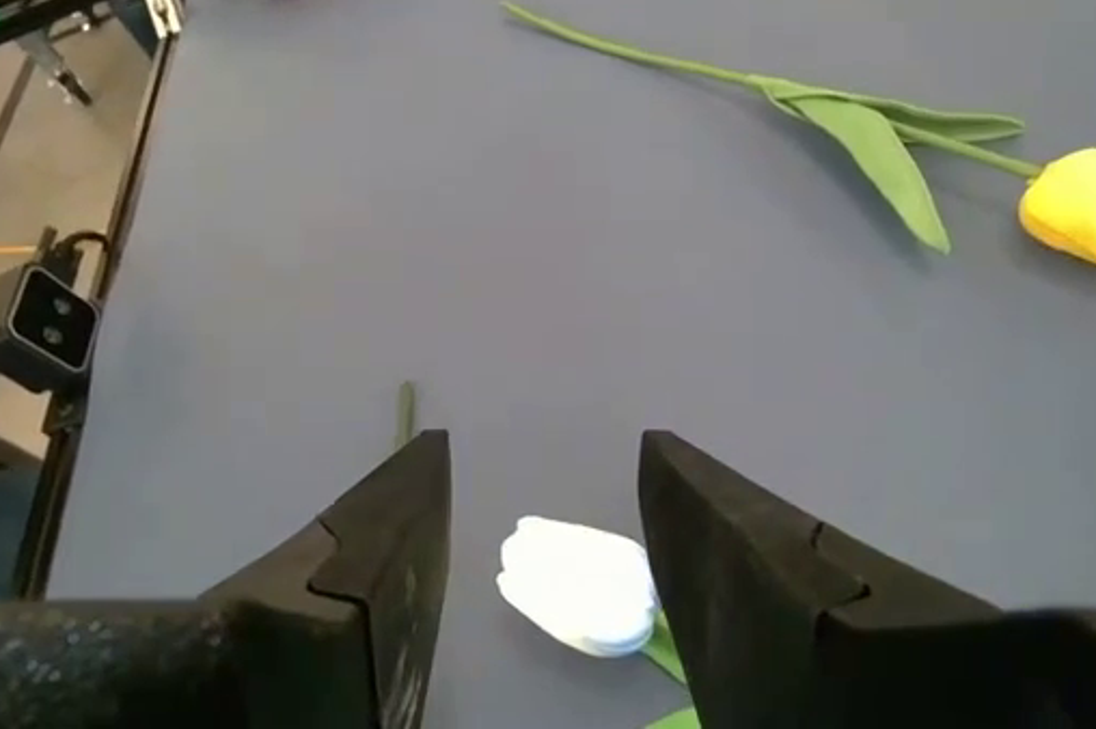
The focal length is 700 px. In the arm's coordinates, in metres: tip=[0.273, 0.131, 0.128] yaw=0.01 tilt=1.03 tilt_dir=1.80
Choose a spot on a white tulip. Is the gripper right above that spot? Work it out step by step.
White tulip: at (579, 587)
Where the gripper would land: (671, 650)
Error right in the picture ≈ -0.019 m
Error up in the picture ≈ 0.011 m
Picture right, in the arm's axes = (cos(yaw), sin(yaw)) = (cos(0.01), sin(0.01)) = (1.000, 0.010)
Picture up, in the arm's axes = (-sin(yaw), cos(yaw)) = (-0.010, 1.000)
Move = error right · picture right + error up · picture up = -0.019 · (1.000, 0.010) + 0.011 · (-0.010, 1.000) = (-0.019, 0.011) m
Target = tip + move = (0.273, 0.131) + (-0.019, 0.011) = (0.254, 0.142) m
Distance to move = √((-0.019)² + 0.011²) = 0.022 m
Lined up (within 0.02 m)? 0.022 ≥ 0.02, so no
